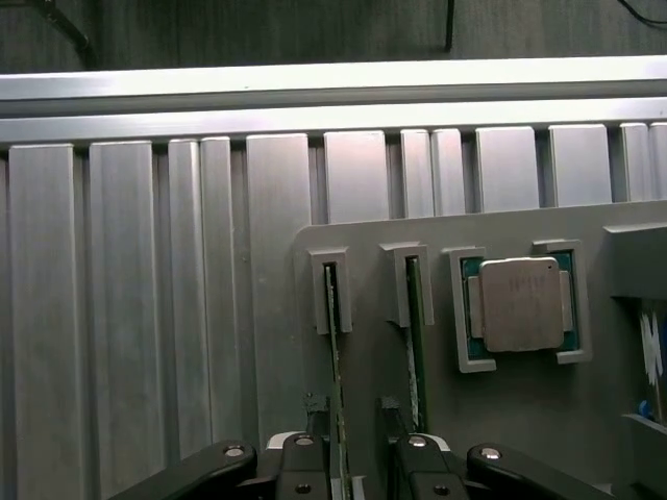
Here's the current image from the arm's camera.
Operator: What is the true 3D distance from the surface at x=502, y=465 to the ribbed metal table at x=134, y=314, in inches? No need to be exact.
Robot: Roughly 7in.
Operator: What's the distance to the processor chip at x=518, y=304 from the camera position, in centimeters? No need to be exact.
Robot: Maybe 19cm.
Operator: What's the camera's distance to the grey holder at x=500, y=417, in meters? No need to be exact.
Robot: I'd estimate 0.20m.
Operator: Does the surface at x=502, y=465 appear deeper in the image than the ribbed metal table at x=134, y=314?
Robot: no
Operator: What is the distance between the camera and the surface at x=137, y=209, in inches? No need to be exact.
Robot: That's 8in.
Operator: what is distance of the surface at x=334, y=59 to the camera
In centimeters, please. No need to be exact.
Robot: 107cm, roughly.
